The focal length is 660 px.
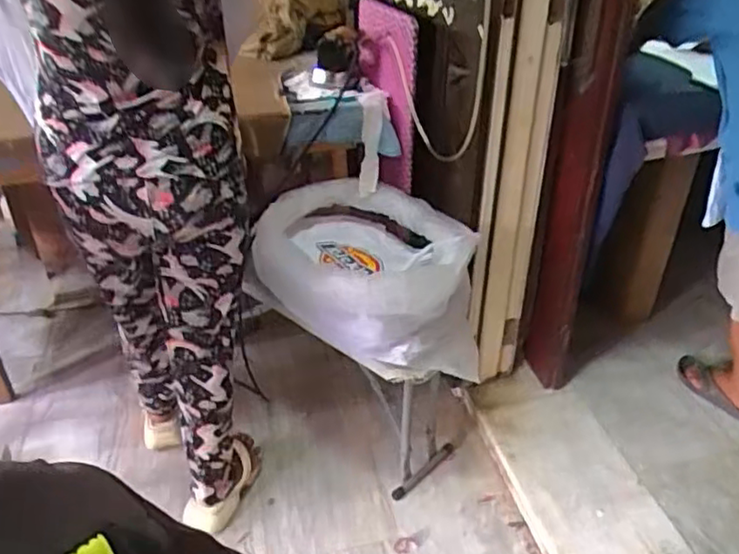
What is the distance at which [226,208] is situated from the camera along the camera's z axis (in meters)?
1.159

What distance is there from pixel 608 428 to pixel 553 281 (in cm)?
41.0

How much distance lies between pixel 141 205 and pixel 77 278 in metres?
1.339

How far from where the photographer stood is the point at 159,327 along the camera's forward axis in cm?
148.6

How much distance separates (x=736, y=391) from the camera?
1.766 metres

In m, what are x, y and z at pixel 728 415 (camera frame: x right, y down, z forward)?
(0.954, 0.370, 1.754)

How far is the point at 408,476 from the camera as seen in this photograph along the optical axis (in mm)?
1651

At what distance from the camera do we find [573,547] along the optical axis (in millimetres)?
1440

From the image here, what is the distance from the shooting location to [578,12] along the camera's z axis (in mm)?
1423

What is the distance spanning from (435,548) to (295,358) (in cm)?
69.8

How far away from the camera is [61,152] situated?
1.077 m

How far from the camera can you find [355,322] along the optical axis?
1.382m

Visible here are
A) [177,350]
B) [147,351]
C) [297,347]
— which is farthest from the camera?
[297,347]

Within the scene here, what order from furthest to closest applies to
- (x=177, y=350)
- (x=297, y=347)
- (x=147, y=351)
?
(x=297, y=347) > (x=147, y=351) > (x=177, y=350)

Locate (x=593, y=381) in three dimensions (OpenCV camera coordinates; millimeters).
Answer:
(634, 298, 1871)

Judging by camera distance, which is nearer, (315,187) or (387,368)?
(387,368)

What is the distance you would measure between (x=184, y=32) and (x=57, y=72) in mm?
204

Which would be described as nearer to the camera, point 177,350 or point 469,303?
point 177,350

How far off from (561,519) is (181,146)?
1.130m

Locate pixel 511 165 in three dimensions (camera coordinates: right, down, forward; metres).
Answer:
(0.349, -0.274, 1.615)

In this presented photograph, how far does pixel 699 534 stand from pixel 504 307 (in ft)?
2.223

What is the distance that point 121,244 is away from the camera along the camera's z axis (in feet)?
3.839

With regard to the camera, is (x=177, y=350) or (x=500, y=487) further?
(x=500, y=487)
